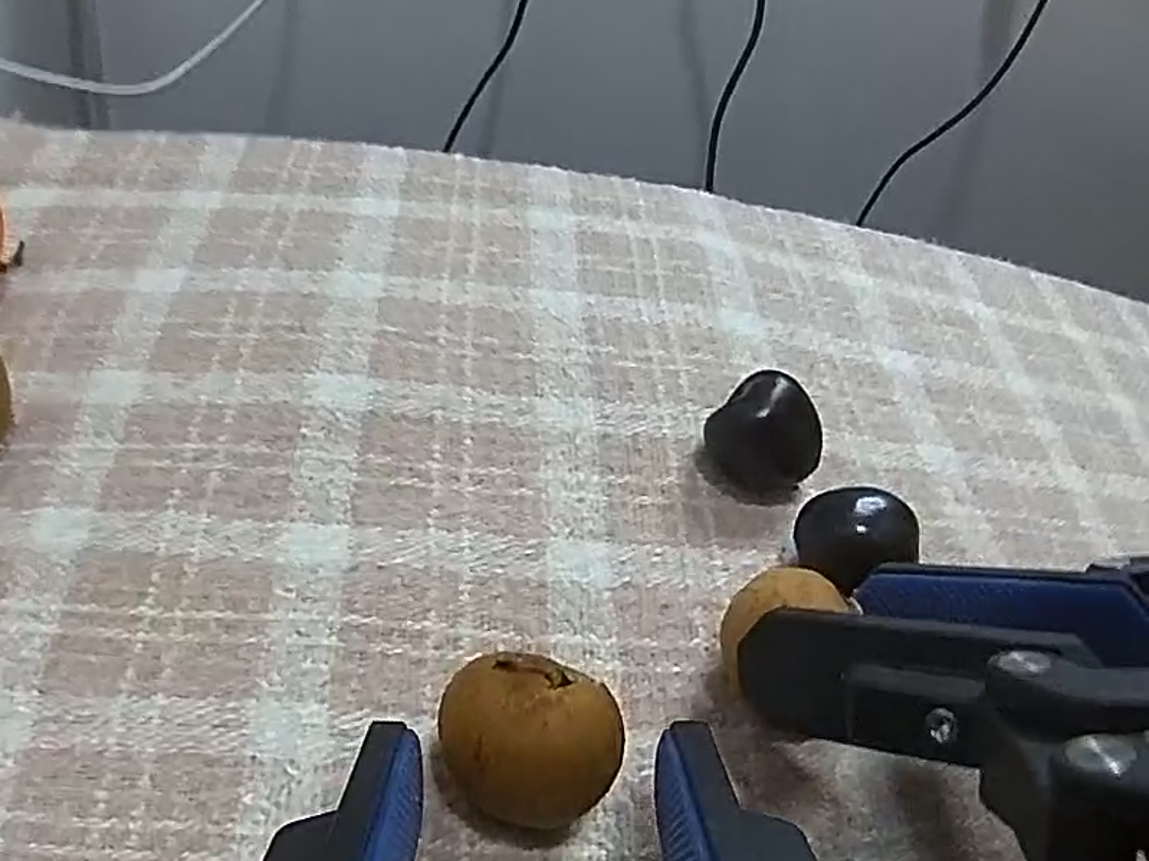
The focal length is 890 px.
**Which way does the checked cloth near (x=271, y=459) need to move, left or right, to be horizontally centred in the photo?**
right

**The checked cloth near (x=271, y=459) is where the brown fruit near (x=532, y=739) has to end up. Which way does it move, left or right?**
left

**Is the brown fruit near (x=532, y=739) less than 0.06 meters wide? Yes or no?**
Yes

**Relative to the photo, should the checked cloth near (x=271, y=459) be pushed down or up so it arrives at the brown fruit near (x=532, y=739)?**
down

